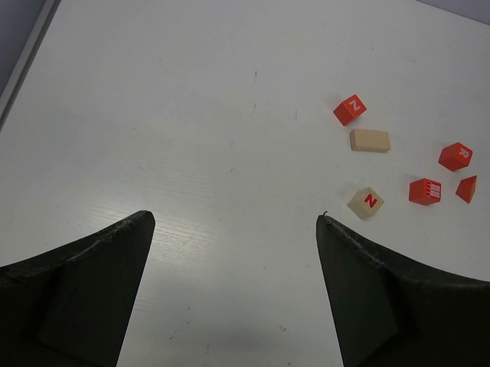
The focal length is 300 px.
Query: For someone looking through this camera's viewfinder, is the red cube located at <424, 190> on their right or left?
Result: right
Query: Gust hitting the red cube located at <424, 190> on its centre-facing side: would it move left or right in the photo?
Result: right
Query: After spinning the image half a turn, is the small red block located at <351, 108> on the left-hand side?
Result: yes
Query: If you index the photo as a matrix with rows counted from the top, does the red cube located at <424, 190> sit in an earlier row than the small red block located at <351, 108>?
Result: no
